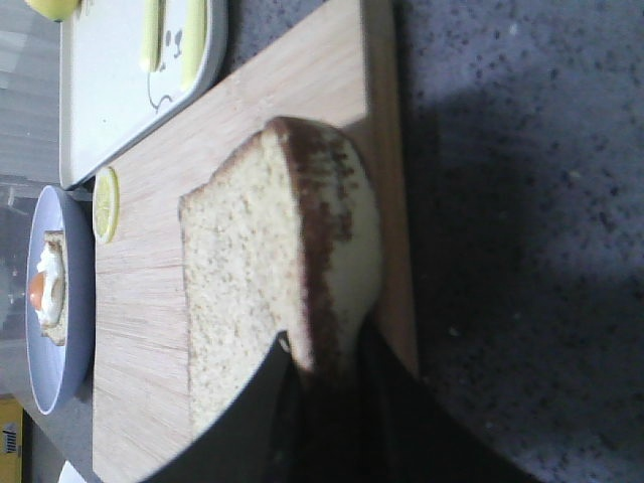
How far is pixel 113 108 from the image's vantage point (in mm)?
429

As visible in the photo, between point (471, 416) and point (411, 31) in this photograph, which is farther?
point (411, 31)

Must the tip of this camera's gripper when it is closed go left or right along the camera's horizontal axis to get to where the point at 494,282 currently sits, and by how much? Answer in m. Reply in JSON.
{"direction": "right", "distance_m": 0.047}

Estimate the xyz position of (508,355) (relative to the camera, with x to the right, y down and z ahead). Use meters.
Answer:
(0.052, 0.034, 0.136)

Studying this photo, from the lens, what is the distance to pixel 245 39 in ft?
0.85

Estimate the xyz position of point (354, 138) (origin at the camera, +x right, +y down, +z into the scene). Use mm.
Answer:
(12, -30, 164)

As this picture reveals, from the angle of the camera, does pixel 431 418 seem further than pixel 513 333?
No

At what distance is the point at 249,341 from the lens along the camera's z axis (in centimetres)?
12.7

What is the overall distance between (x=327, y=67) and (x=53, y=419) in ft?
1.86

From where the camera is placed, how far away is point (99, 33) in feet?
1.55

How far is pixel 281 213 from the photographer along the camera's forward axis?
4.01 inches

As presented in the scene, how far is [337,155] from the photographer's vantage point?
0.10 m

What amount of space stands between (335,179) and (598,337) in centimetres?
7.5

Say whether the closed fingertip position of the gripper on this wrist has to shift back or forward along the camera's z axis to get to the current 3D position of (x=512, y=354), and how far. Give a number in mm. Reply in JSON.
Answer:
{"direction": "forward", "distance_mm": 19}

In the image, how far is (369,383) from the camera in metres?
0.09

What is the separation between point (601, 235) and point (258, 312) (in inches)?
3.32

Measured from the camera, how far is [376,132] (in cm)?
15.9

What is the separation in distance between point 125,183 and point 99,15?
0.22 m

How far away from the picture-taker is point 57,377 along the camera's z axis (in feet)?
1.75

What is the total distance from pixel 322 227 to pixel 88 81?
49.1 cm

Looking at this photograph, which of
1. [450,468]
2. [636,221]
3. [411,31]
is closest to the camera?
[450,468]

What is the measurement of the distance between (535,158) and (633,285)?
39 millimetres

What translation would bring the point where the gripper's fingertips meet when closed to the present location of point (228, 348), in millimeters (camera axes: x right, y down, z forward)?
(-29, 3, 29)

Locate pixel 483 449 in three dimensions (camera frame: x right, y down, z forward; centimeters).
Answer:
(2.2, 3.0, 6.7)

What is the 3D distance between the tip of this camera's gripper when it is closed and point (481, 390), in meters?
0.05

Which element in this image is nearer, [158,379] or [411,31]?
[411,31]

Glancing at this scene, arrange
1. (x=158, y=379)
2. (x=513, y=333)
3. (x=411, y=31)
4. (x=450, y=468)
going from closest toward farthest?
1. (x=450, y=468)
2. (x=513, y=333)
3. (x=411, y=31)
4. (x=158, y=379)
